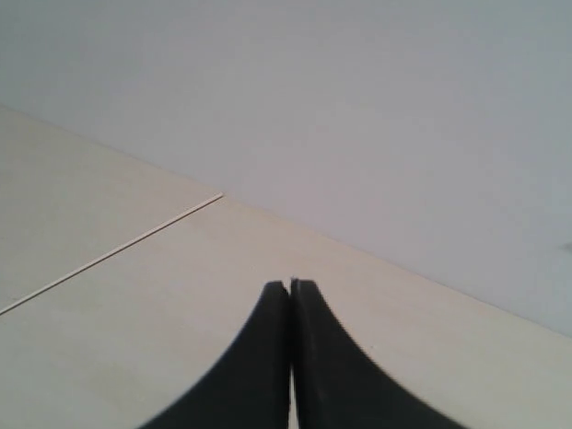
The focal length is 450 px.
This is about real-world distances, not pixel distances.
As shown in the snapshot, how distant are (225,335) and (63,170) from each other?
43.7cm

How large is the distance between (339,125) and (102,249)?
1.159 feet

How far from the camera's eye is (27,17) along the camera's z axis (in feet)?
2.54

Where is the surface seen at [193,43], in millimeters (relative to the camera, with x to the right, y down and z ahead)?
(-139, -257, 674)

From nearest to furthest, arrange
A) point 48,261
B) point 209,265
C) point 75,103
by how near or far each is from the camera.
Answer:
point 48,261 < point 209,265 < point 75,103

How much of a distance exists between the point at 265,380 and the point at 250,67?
0.63 meters

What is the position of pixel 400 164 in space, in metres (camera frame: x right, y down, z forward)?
(0.160, -0.070, 0.632)

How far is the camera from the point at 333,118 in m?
0.64

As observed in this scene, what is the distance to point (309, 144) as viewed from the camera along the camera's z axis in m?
0.67

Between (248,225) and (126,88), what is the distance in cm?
31.3

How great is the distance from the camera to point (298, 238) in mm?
715

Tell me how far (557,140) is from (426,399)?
0.34 m

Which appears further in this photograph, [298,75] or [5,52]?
[5,52]

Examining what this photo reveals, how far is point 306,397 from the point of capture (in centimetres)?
7.5

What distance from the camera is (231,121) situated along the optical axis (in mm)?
706

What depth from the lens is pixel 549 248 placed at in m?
0.61

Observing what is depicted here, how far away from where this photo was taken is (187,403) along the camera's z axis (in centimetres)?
6.7

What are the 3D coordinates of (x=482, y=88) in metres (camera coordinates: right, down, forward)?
(0.239, -0.153, 0.551)

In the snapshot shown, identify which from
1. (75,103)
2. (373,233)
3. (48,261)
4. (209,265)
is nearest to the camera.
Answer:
(48,261)

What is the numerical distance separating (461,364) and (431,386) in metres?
0.07

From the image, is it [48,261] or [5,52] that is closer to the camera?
[48,261]

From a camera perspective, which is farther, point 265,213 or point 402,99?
point 265,213

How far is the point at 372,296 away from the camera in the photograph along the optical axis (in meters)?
0.61
